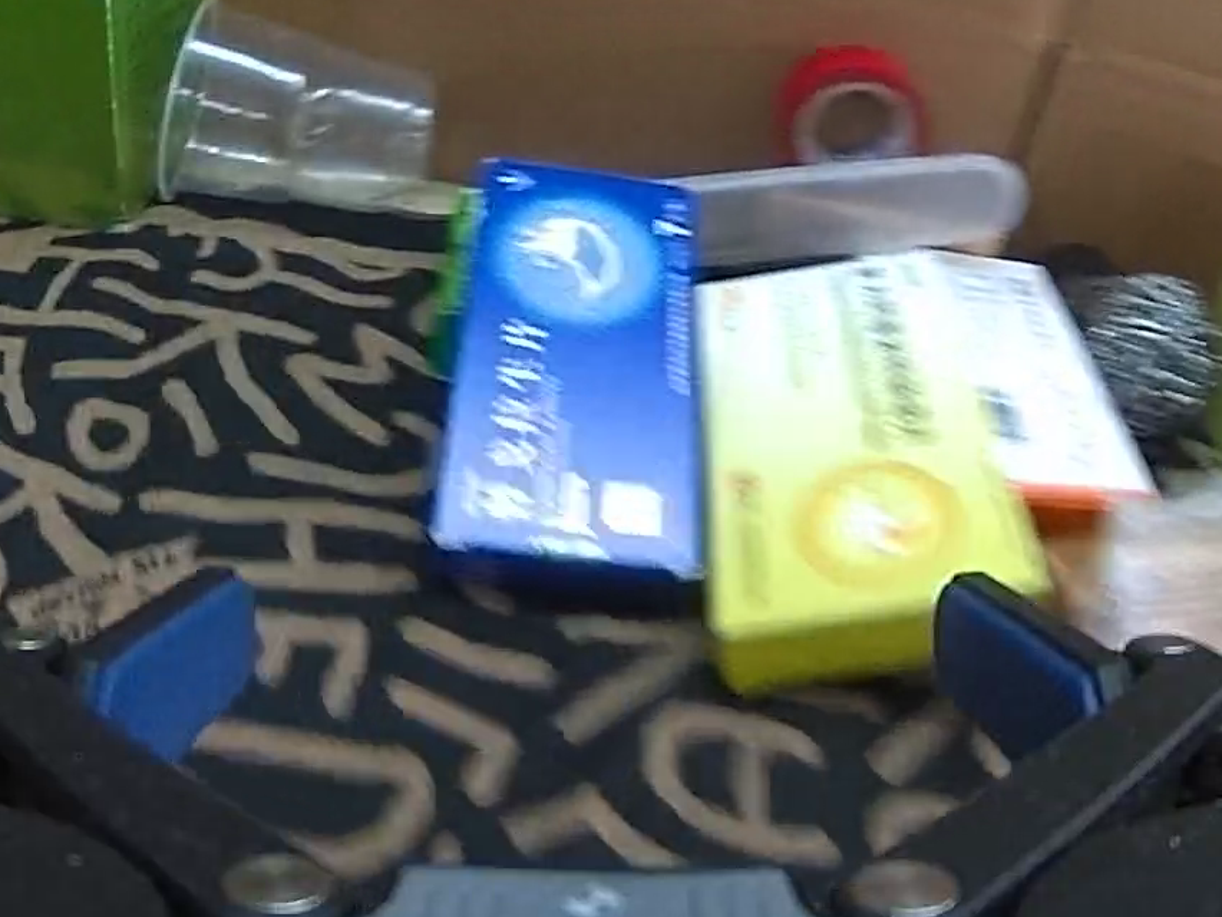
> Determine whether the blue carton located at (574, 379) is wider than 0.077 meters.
no
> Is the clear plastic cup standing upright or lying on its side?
Lying on its side
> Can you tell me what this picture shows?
A gripper with two blue-padded fingers faces a cluttered patterned surface holding several small boxes, a clear plastic cup, a roll of red tape and other odds and ends, with brown cardboard-like walls behind.
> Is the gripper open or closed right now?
The gripper is open.
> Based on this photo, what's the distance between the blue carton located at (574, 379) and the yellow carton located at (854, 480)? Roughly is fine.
about 0.07 meters
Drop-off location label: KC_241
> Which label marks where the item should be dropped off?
KC_241
